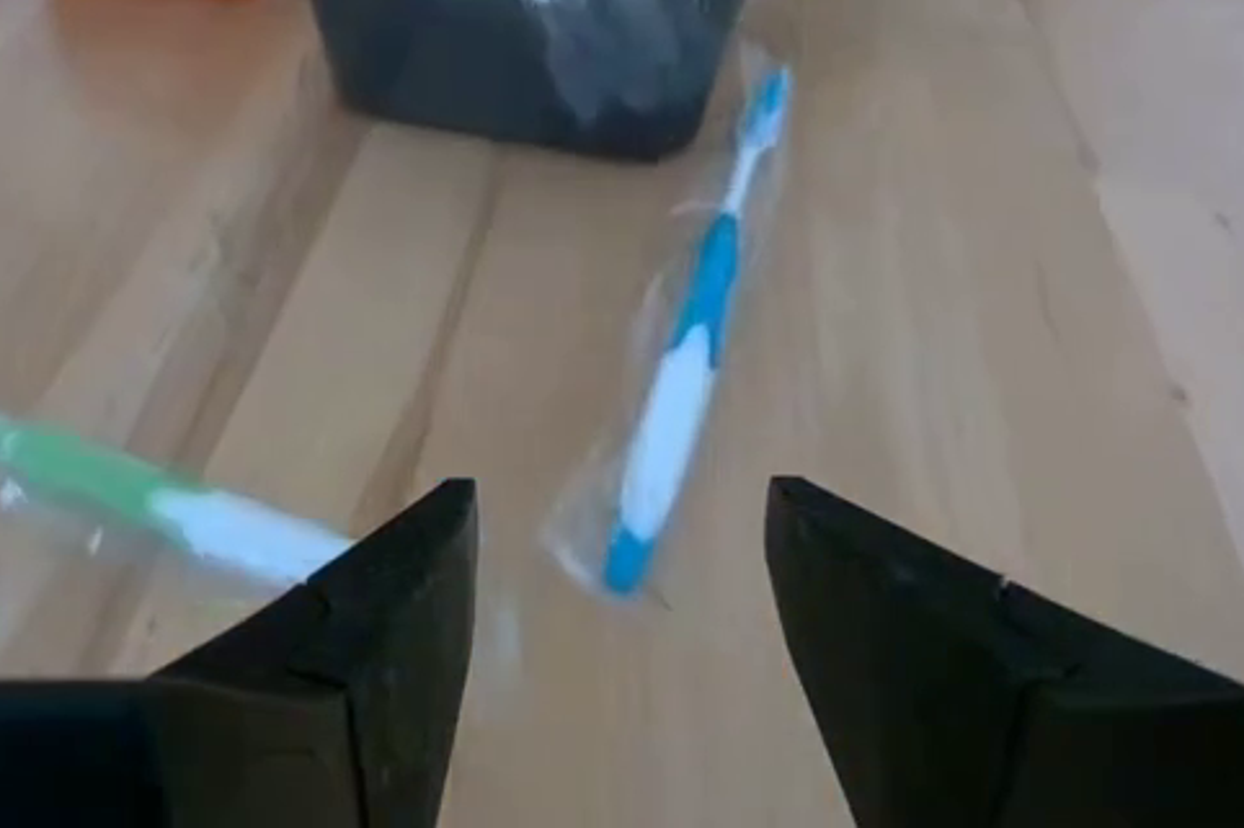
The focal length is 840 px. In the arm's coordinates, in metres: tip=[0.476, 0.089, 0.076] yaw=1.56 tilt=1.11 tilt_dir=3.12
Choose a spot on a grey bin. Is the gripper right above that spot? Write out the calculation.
Grey bin: pixel (532, 16)
Going straight down, the gripper lands at: (589, 707)
Gap right in the image: about -0.013 m
Gap up in the image: about 0.170 m
Image right, in the arm's axes = (cos(yaw), sin(yaw)) = (cos(1.56), sin(1.56)) = (0.011, 1.000)
Image up, in the arm's axes = (-sin(yaw), cos(yaw)) = (-1.000, 0.011)
Move = gap right * image right + gap up * image up = -0.013 * (0.011, 1.000) + 0.170 * (-1.000, 0.011) = (-0.170, -0.011) m
Target = tip + move = (0.476, 0.089) + (-0.170, -0.011) = (0.306, 0.078) m
Distance to move = sqrt((-0.170)^2 + (-0.011)^2) = 0.170 m
Lined up (within 0.02 m)? 0.170 >= 0.02, so no
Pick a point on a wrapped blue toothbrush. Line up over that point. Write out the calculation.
Wrapped blue toothbrush: pixel (685, 390)
Going straight down, the gripper lands at: (589, 707)
Gap right in the image: about 0.026 m
Gap up in the image: about 0.076 m
Image right, in the arm's axes = (cos(yaw), sin(yaw)) = (cos(1.56), sin(1.56)) = (0.011, 1.000)
Image up, in the arm's axes = (-sin(yaw), cos(yaw)) = (-1.000, 0.011)
Move = gap right * image right + gap up * image up = 0.026 * (0.011, 1.000) + 0.076 * (-1.000, 0.011) = (-0.076, 0.027) m
Target = tip + move = (0.476, 0.089) + (-0.076, 0.027) = (0.400, 0.116) m
Distance to move = sqrt((-0.076)^2 + 0.027^2) = 0.081 m
Lined up to begin with (within 0.02 m)? 0.081 >= 0.02, so no
